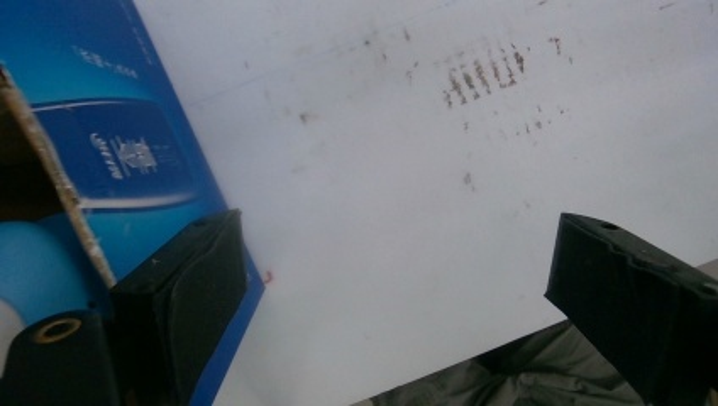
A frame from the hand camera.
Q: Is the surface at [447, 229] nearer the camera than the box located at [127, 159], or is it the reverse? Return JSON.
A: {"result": "box located at [127, 159]"}
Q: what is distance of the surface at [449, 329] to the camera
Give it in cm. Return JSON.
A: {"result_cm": 33.6}
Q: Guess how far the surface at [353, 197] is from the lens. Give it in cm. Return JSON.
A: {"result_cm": 30.6}
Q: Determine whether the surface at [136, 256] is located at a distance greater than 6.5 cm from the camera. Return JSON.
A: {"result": true}
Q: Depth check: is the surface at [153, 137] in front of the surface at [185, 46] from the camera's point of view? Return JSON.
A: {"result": true}
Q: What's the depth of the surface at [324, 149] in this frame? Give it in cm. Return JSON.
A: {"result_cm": 29.7}
